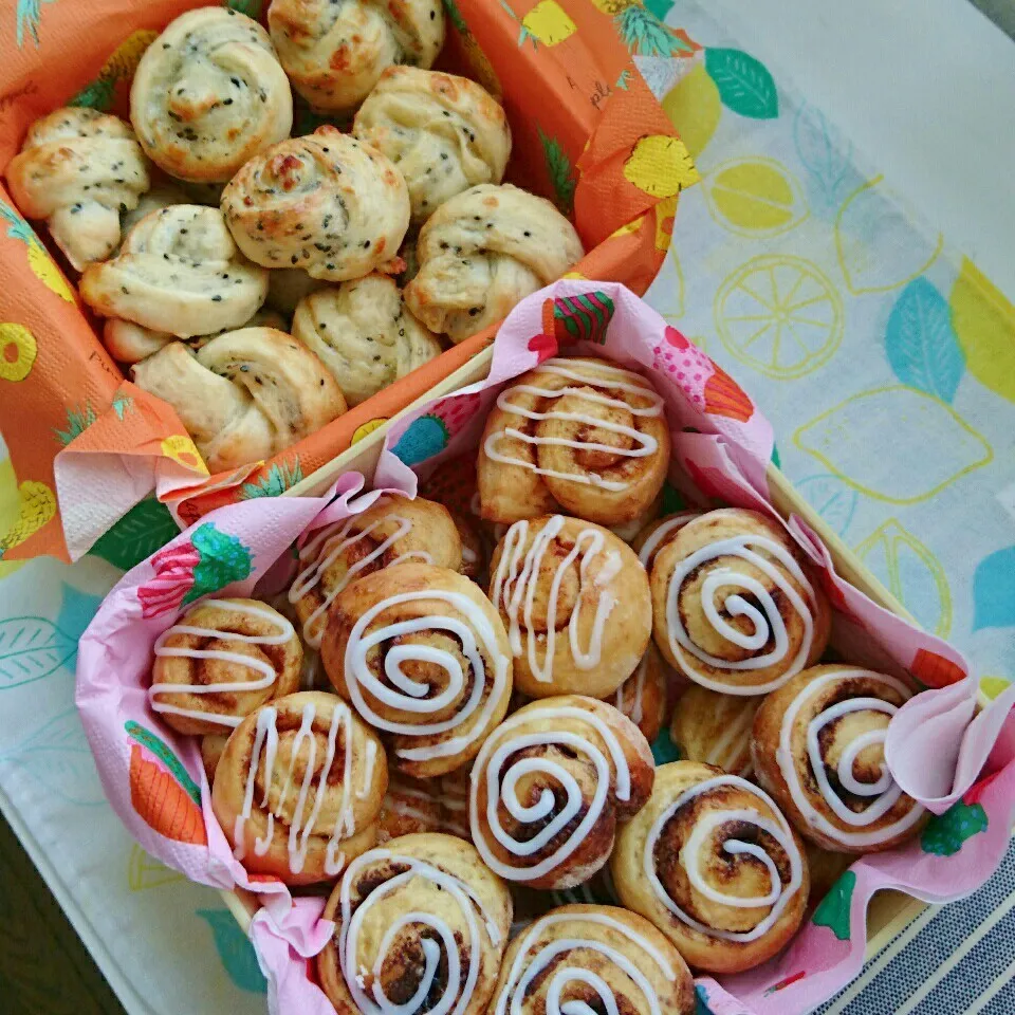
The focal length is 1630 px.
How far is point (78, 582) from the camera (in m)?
0.54
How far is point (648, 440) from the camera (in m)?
0.47
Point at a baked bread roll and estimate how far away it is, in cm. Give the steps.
Pixel: (243, 393)
Edges: (133, 379), (345, 404)
Size in the image = √((345 - 133)² + (404 - 379)²) = 213 px
Real size ≈ 6.4 cm
Depth = focal length · real size / size in the image = 1630 · 6.4 / 213 = 49.0 cm
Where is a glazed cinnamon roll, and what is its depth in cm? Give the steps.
Pixel: (713, 867)
Edges: (656, 772), (770, 956)
Size in the image = √((770 - 656)² + (956 - 772)²) = 216 px
Real size ≈ 5.9 cm
Depth = focal length · real size / size in the image = 1630 · 5.9 / 216 = 44.5 cm
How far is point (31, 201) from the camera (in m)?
0.50
